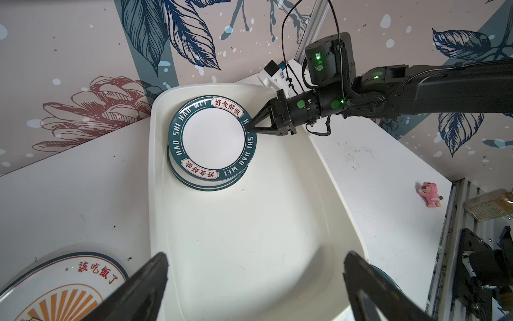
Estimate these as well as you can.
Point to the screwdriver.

I don't see any screwdriver in this image.

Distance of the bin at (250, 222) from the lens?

about 369 millimeters

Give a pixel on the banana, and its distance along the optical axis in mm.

I don't see the banana anywhere in the frame.

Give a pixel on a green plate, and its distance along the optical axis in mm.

(214, 139), 397 millimeters

